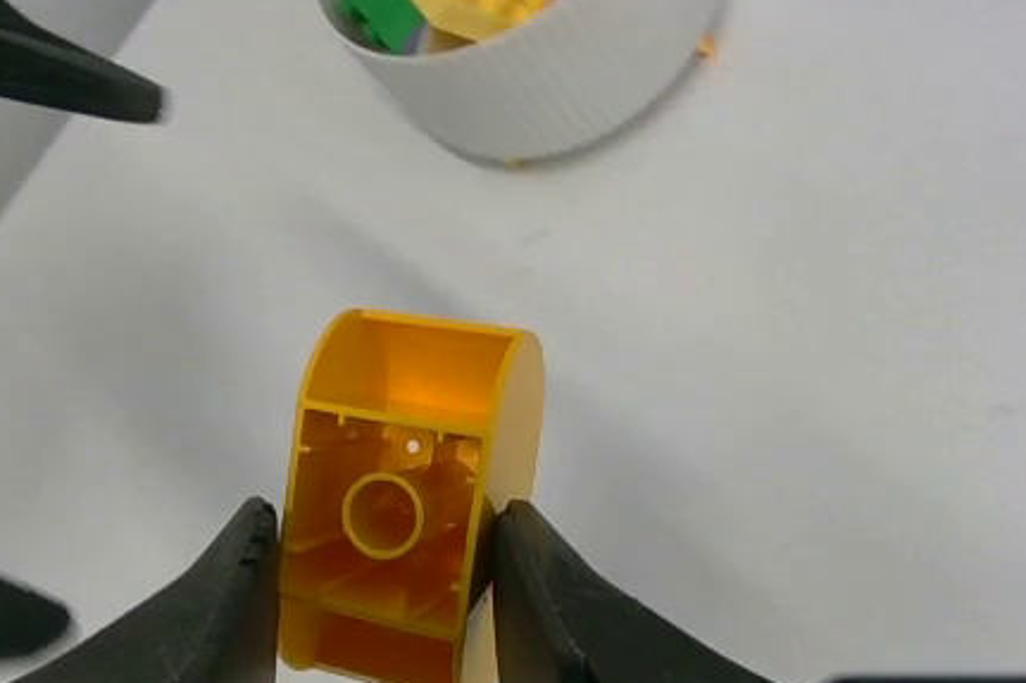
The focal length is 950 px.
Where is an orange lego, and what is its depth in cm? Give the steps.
Position in the image: (415, 393)
Endpoints: (369, 682), (440, 320)
Size in pixels = √((440 - 369)² + (682 - 320)²) = 369 px
Actual size ≈ 5.9 cm
Distance = focal length · actual size / size in pixels = 950 · 5.9 / 369 = 15.2 cm
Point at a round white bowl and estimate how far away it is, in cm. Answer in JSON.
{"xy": [582, 41], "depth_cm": 31.7}
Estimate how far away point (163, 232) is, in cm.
51.5
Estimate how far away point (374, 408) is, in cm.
15.6
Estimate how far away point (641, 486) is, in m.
0.332
